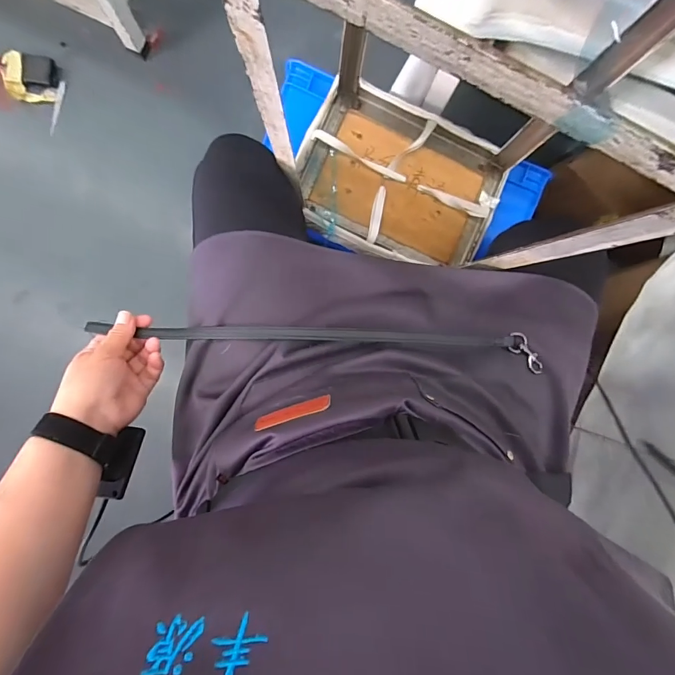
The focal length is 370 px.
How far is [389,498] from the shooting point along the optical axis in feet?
0.59

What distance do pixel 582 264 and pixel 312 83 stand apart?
0.55 meters

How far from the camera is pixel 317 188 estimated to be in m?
0.66

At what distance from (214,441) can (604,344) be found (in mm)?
698

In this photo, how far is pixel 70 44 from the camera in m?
1.02

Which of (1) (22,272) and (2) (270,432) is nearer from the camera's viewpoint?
(2) (270,432)

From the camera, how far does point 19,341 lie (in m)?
1.24

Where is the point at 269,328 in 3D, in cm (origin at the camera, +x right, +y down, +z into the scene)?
(-7.2, -1.0, 39.7)

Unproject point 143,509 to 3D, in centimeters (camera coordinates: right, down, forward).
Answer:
(-19.8, 17.6, 38.3)

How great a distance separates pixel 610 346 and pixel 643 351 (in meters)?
0.05

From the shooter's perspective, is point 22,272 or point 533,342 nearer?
point 533,342

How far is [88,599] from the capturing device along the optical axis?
136mm

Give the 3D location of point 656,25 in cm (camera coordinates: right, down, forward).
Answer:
(32.3, -31.5, 37.9)

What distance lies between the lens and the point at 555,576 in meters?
0.15

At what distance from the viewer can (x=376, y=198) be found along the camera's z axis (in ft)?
2.17

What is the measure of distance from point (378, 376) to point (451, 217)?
16.92 inches

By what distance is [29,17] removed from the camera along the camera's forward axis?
0.99 m

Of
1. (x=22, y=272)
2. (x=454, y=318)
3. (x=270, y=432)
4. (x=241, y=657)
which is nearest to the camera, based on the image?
(x=241, y=657)

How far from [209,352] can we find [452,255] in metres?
0.48

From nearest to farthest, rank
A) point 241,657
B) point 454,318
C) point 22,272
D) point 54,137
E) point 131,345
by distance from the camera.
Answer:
point 241,657, point 131,345, point 454,318, point 54,137, point 22,272

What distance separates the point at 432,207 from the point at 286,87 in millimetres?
347

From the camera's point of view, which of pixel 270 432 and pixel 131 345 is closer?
pixel 270 432

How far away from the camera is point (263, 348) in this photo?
0.38 meters
